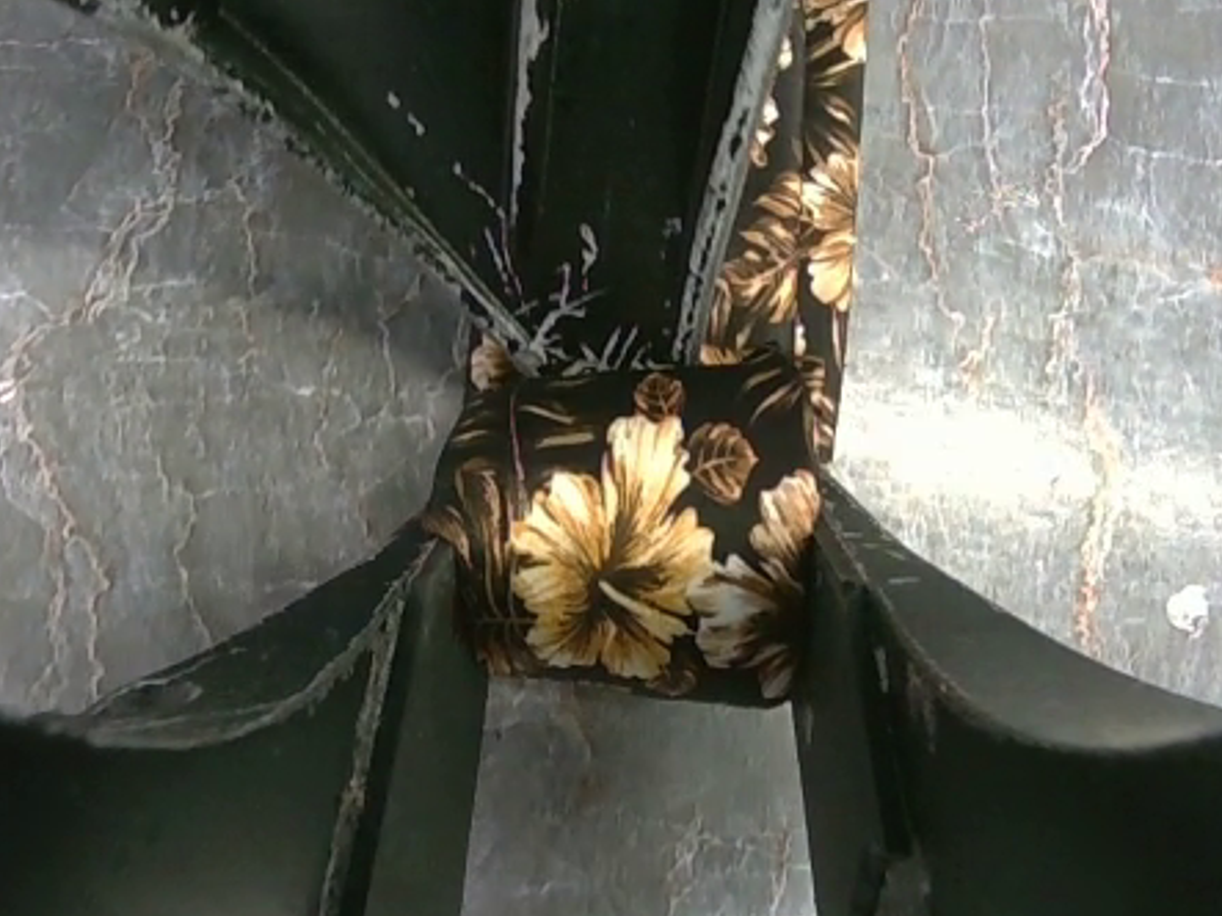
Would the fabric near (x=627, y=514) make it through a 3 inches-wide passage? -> Yes.
